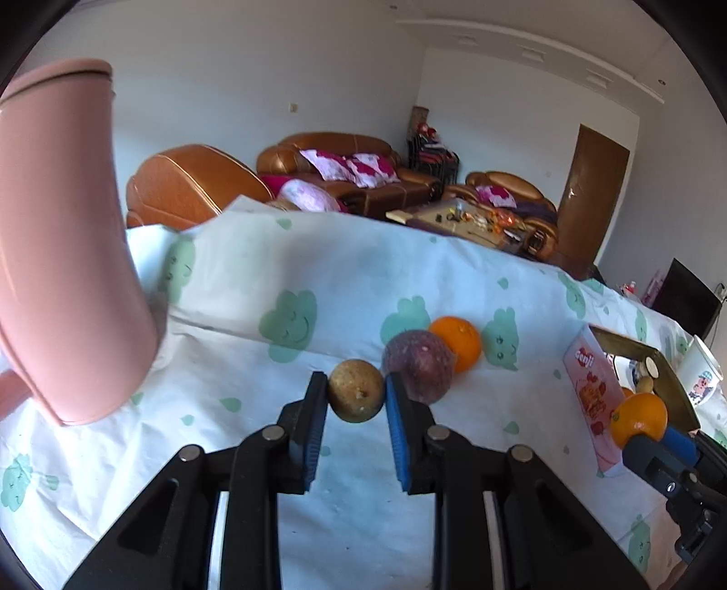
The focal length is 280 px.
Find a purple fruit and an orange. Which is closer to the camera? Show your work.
Purple fruit: at (420, 355), depth ≈ 15.7 cm
Orange: at (460, 336), depth ≈ 19.5 cm
Depths: 15.7 < 19.5
Answer: purple fruit
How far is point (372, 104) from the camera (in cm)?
290.8
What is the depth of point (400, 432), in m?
0.082
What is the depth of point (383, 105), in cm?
305.8
